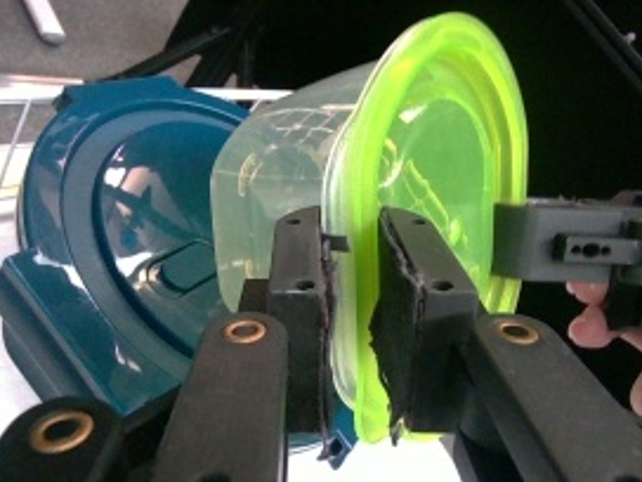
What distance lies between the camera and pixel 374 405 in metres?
0.115

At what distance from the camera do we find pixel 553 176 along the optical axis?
107.6 centimetres

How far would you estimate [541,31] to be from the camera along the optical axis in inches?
40.09

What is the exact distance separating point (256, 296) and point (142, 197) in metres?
0.095

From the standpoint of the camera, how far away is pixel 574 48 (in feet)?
3.287

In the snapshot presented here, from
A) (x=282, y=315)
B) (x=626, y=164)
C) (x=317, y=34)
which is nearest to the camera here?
(x=282, y=315)

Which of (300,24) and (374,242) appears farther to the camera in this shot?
(300,24)

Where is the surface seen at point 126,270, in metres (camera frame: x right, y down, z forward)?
(-0.057, 0.009, 0.147)

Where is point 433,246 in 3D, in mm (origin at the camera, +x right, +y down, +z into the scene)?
(19, 1, 89)

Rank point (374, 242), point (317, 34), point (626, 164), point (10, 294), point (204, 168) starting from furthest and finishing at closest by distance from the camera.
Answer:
point (317, 34) > point (626, 164) > point (204, 168) > point (10, 294) > point (374, 242)

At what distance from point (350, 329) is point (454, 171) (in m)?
0.078

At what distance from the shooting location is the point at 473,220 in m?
0.168

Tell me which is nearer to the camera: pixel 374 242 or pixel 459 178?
pixel 374 242

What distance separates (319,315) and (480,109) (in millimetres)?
110

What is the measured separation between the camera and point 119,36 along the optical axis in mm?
1574

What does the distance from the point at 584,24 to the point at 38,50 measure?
4.285ft

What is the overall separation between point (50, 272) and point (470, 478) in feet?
0.372

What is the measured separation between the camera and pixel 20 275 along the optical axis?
12.7 cm

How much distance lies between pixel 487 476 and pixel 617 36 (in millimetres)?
1119

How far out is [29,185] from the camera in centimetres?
14.1

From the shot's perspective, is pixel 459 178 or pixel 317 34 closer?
pixel 459 178

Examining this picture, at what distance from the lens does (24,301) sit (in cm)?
12.7

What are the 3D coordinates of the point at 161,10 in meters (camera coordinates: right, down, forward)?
(-0.574, -0.828, 1.810)
